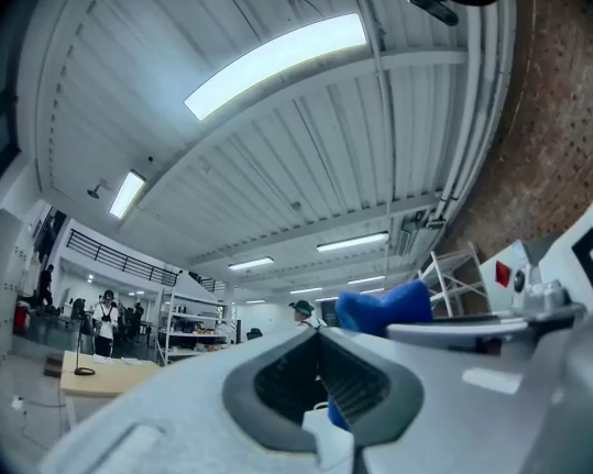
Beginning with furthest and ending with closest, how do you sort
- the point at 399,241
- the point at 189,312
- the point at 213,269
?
1. the point at 213,269
2. the point at 189,312
3. the point at 399,241

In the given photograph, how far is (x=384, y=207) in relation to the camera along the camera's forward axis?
2218mm

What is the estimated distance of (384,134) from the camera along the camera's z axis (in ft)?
4.40

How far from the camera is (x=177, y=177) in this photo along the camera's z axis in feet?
5.65

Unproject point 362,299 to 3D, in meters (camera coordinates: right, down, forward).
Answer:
(0.056, 0.053, 0.128)

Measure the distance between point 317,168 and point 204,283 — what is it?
6217 mm

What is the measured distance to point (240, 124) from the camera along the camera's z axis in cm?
112.1

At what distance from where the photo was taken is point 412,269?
3.79 m

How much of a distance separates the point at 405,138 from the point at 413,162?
374 mm

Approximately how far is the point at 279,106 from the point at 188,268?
4159 millimetres

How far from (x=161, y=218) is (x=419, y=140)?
3727mm

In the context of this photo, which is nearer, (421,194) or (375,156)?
(375,156)

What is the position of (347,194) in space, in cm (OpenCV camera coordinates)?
(66.2, -57.3, 209.4)

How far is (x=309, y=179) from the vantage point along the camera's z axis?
1.89 meters

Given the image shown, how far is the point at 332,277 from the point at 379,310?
4.46 m

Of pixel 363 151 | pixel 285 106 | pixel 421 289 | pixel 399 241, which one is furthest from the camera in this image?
pixel 399 241

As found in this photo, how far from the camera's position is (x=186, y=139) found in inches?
52.07

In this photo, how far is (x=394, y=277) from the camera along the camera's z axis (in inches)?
159.35

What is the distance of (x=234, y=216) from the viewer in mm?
2453

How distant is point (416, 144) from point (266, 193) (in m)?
1.81

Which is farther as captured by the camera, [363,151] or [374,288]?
[374,288]

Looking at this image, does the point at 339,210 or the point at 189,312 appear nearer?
the point at 339,210

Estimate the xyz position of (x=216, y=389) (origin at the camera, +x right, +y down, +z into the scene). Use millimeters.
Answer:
(-35, 63, 50)
